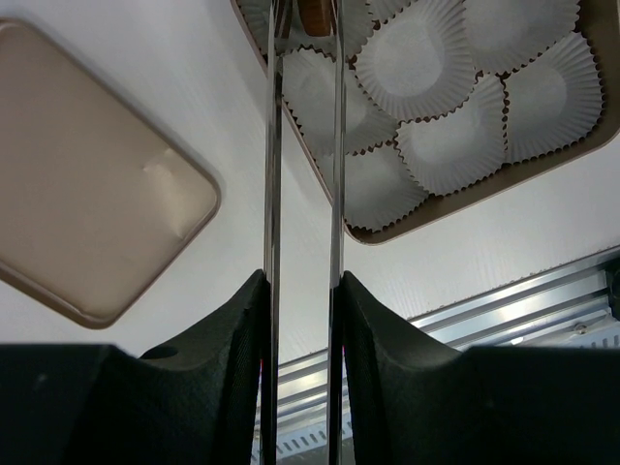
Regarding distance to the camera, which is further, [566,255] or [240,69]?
[566,255]

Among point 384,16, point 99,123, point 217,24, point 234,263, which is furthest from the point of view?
point 234,263

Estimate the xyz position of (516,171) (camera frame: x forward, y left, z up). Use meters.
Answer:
(0.255, -0.139, 0.042)

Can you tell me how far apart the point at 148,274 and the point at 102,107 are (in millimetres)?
138

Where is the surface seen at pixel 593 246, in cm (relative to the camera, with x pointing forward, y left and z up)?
(33.0, -24.8, -1.0)

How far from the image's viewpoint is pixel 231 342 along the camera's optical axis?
8.0 centimetres

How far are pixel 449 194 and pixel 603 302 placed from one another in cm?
22.1

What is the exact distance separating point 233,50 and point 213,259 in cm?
16.2

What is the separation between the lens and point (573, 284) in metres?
0.35

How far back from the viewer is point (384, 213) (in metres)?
0.28

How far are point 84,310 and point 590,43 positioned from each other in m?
0.43

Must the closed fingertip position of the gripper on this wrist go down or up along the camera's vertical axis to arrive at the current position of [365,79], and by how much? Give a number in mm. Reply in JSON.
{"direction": "up", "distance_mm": 116}

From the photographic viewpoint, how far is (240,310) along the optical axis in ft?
0.33

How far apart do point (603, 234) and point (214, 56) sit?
34.6cm

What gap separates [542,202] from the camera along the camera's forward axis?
0.31m

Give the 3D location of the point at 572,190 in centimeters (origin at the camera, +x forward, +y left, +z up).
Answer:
(30.6, -21.2, 3.6)

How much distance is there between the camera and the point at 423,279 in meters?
0.34

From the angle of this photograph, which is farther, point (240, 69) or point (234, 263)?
point (234, 263)

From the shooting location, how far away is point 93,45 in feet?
0.81

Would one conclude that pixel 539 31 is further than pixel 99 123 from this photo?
No

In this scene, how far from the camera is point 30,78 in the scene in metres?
0.25

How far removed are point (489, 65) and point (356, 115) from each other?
0.292ft

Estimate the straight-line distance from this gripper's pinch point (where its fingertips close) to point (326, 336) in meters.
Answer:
0.23

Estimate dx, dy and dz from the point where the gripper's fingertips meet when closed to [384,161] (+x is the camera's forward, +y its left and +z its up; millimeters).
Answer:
(119, -55, 70)

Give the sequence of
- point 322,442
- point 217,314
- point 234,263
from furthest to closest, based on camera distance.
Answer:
point 322,442 → point 234,263 → point 217,314

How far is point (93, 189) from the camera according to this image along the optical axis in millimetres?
290

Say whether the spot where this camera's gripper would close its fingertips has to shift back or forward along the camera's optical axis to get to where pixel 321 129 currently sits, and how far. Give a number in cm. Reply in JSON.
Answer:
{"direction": "forward", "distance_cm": 10.6}
